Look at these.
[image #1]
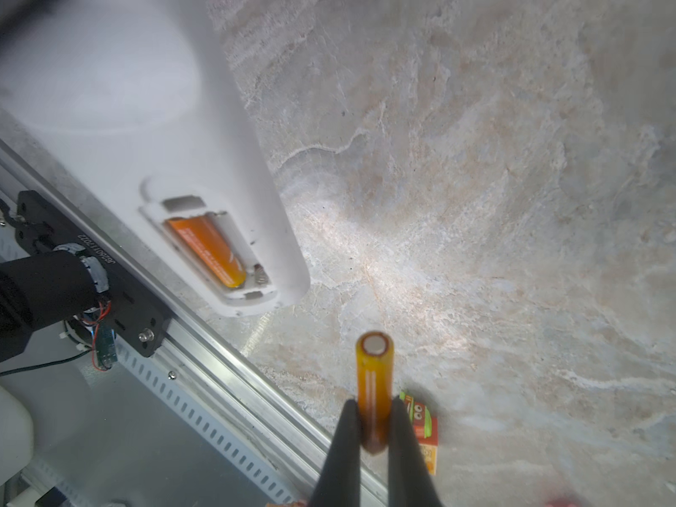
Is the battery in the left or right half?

left

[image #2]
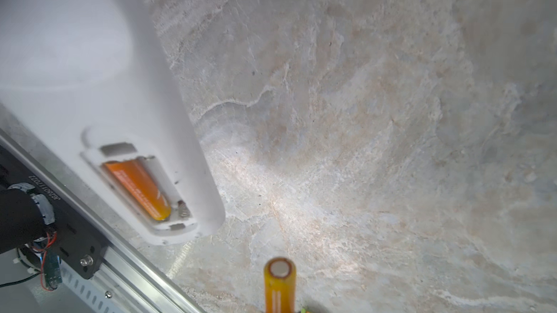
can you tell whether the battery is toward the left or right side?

left

